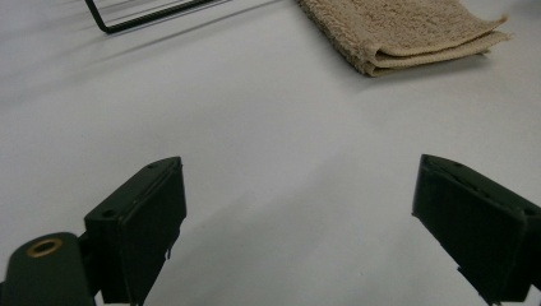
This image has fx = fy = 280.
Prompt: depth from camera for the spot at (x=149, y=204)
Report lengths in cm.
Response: 7.0 centimetres

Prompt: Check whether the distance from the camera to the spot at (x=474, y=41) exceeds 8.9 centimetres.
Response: Yes

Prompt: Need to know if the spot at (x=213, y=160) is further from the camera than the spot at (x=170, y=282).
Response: Yes

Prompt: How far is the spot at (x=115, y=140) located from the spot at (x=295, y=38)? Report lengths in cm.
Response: 14.3 centimetres

